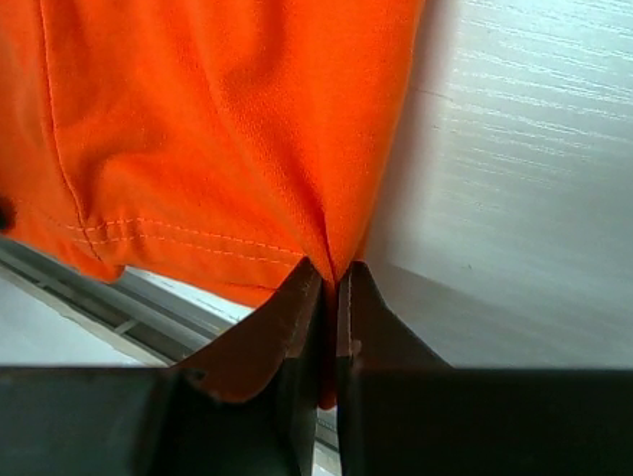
The z-distance from the camera to the point at (31, 71) is 19.9 cm.
The z-distance from the camera to the point at (541, 25) is 11.0 cm.
The z-distance from the camera to the point at (116, 472) is 3.3 cm.
The z-distance from the camera to the point at (123, 241) is 20.1 cm.
The z-distance from the camera to the point at (78, 2) is 17.9 cm.
The z-distance from the camera to the point at (240, 143) is 15.1 cm.
